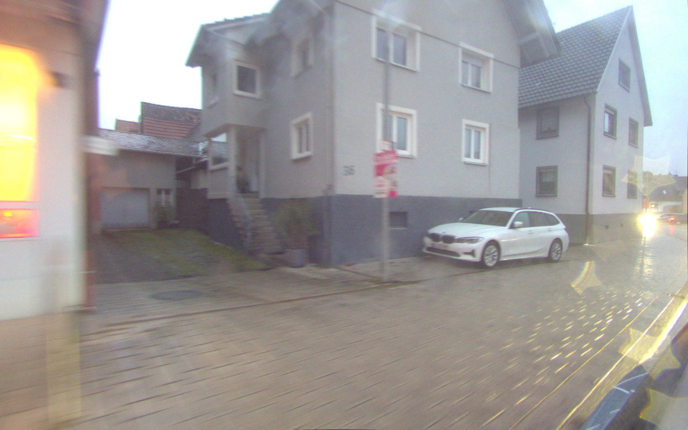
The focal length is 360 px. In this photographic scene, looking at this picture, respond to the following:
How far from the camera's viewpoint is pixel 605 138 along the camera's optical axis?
53.6ft

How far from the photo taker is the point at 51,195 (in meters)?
4.11

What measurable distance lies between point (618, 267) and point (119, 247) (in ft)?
48.8

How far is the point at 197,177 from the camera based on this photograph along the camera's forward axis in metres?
20.6

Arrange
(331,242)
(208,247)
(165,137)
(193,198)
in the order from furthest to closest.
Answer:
(165,137)
(193,198)
(208,247)
(331,242)

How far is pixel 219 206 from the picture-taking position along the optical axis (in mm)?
13375

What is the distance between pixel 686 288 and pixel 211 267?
402 inches

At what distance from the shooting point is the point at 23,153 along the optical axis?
3948 mm

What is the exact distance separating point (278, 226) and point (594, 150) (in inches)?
587

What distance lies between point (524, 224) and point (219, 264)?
26.0 ft

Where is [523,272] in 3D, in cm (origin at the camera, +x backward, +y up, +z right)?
(-834, -139, 431)

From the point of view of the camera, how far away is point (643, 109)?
65.7 ft

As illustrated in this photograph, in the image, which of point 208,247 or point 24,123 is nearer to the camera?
point 24,123

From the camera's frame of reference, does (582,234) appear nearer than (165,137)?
Yes

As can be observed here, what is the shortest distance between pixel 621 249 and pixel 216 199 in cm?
1554

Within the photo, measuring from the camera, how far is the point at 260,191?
13.1m

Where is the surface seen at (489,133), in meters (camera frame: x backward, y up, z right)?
(-11.70, 2.44, 4.95)

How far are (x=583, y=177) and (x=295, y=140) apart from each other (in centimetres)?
1359

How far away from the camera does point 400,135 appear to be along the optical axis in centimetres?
1011

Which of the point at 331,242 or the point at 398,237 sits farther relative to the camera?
the point at 398,237

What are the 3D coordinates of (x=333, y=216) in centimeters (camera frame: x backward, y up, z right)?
(-859, -13, -14)

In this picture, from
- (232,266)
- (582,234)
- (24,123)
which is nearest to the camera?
(24,123)

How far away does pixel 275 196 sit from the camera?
40.2 feet
